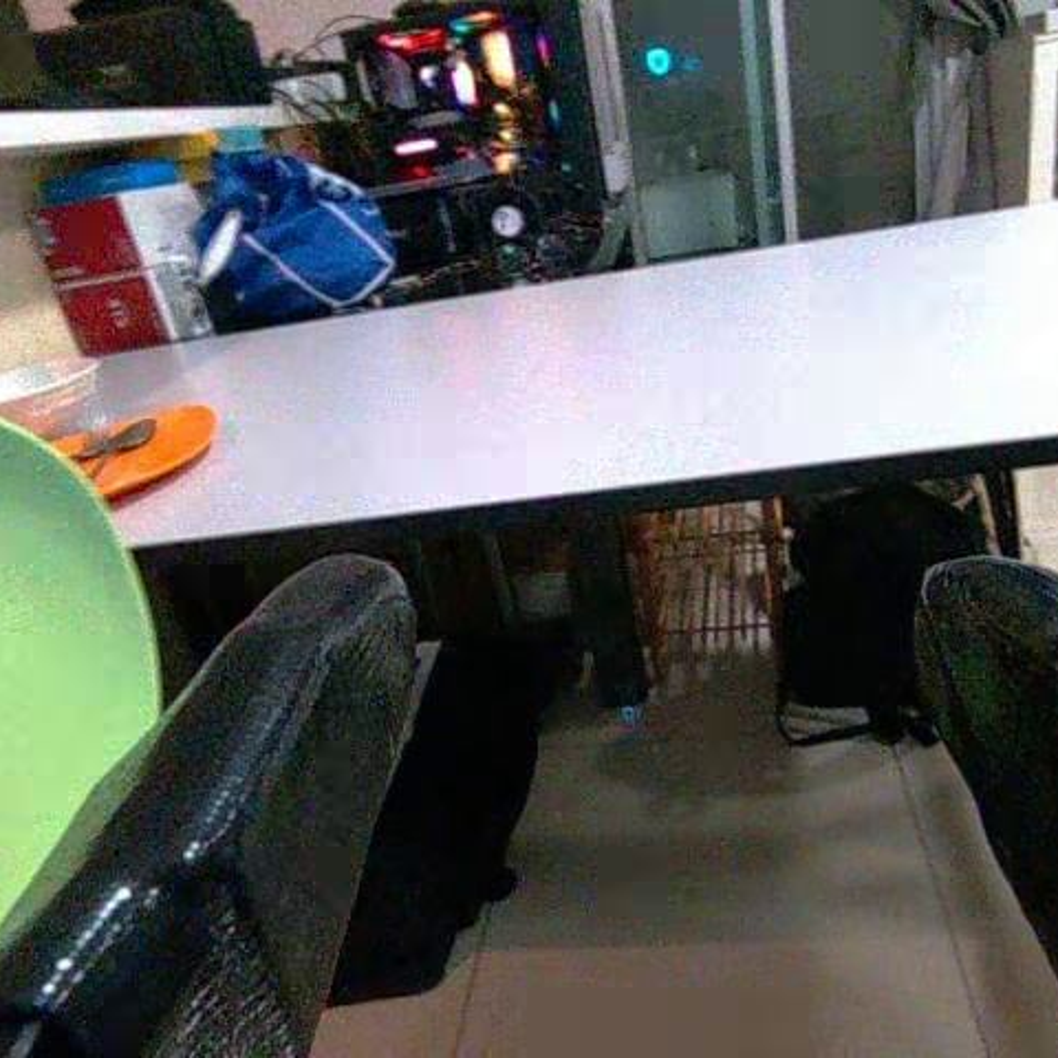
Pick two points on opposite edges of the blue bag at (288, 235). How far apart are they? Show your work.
Actual span ≈ 25.9 cm
Edge pixels: (197, 242), (384, 229)
Span in pixels = √((384 − 197)² + (242 − 229)²) = 187 px
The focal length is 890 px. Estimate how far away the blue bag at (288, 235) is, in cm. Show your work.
Distance from the camera = focal length × actual span / span in pixels = 890 × 25.9 / 187 = 123.3 cm
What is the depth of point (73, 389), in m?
0.788
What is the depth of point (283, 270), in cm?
123.8
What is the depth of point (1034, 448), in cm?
45.2
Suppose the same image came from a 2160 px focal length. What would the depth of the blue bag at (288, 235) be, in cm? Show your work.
Distance from the camera = focal length × actual span / span in pixels = 2160 × 25.9 / 187 = 299.2 cm
